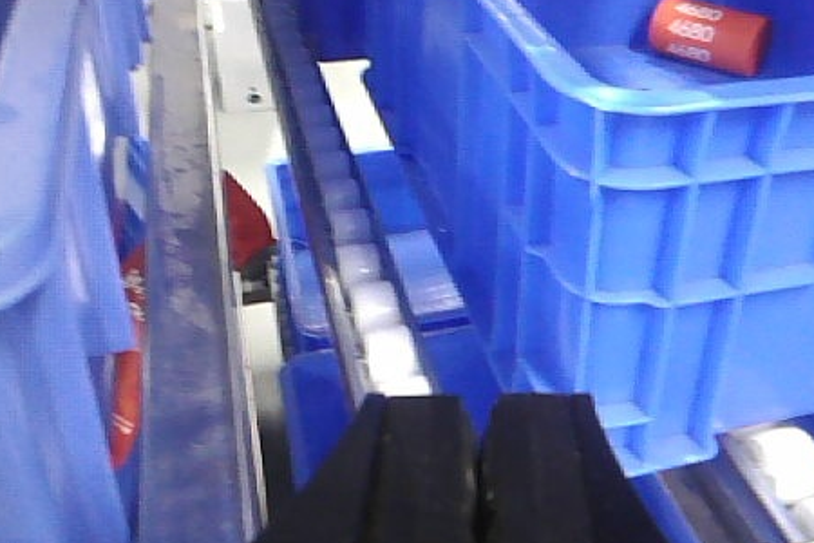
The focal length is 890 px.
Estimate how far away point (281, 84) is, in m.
0.64
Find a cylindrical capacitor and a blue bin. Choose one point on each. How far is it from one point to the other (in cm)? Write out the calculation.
Cylindrical capacitor: pixel (693, 29), depth ≈ 68.6 cm
Blue bin: pixel (709, 250), depth ≈ 30.4 cm
Gap across the image ≈ 17.3 cm
Depth gap = 68.6 − 30.4 = 38.2 cm
Distance = √(gap across the image² + depth gap²) = √(17.3² + 38.2²) = 41.9 cm
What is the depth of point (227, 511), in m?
0.29
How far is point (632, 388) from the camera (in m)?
0.33
